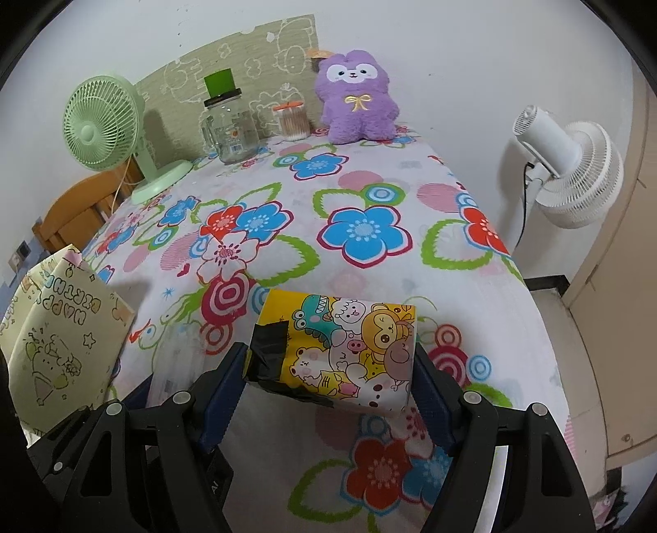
Find the depth of the yellow cartoon-animal tissue pack at (x=348, y=352). Roughly is fine. -> Approx. 10 centimetres.
Guess how far the point at (x=449, y=290) is from the lens. Roughly is fine. -> Approx. 16 centimetres.
Estimate how far the yellow cartoon-animal tissue pack at (x=348, y=352) lies from the point at (x=219, y=131) in the physical scene. Roughly is fine. -> Approx. 45 centimetres.
As seen in the photo, which lies farther from the camera: the point at (x=175, y=411) or the point at (x=383, y=401)? -> The point at (x=383, y=401).
Quick one: the point at (x=219, y=131) or the point at (x=165, y=133), which is farther out from the camera? -> The point at (x=165, y=133).
how far between the point at (x=431, y=292) and the point at (x=383, y=401)
Roughly is fine. -> Approx. 10 centimetres.
dist the point at (x=175, y=411) to the point at (x=451, y=282)? Roughly is fine. -> Approx. 18 centimetres.
